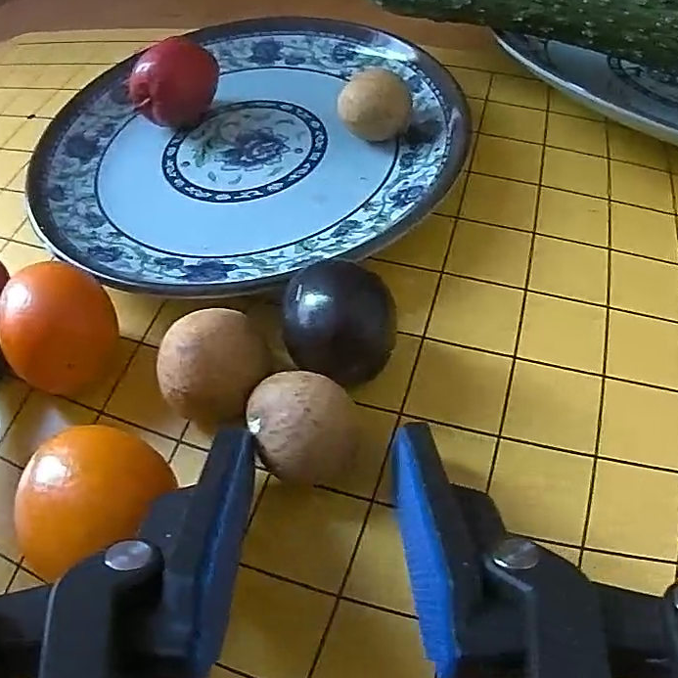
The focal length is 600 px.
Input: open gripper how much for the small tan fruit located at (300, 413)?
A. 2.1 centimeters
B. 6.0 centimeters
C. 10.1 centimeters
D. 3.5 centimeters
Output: A. 2.1 centimeters
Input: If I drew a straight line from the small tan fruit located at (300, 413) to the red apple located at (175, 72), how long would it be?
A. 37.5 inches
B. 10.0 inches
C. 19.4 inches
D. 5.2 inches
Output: D. 5.2 inches
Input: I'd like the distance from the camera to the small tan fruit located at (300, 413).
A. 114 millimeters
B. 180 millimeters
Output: A. 114 millimeters
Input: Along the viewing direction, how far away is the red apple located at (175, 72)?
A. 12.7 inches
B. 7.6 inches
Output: B. 7.6 inches
